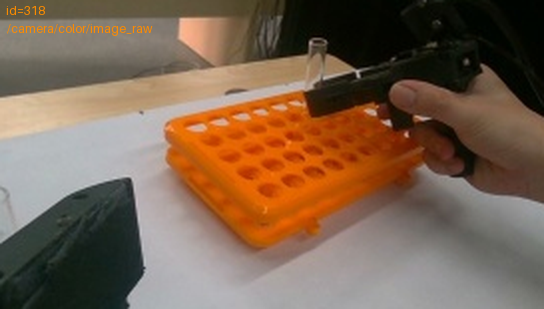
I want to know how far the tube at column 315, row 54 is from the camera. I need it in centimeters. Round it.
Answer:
37
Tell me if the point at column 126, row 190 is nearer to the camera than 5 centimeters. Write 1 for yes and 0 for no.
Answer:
0
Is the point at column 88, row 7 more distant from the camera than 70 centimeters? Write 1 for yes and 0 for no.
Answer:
1
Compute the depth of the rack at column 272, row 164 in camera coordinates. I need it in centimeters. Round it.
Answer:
33
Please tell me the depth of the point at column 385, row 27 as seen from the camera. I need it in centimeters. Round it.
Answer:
138
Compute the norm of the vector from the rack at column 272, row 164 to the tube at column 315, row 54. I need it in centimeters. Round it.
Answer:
11
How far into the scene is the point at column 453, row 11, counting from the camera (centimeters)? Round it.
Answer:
31
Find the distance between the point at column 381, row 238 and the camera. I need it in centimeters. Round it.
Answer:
35
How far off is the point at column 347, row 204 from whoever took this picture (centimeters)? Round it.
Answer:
36
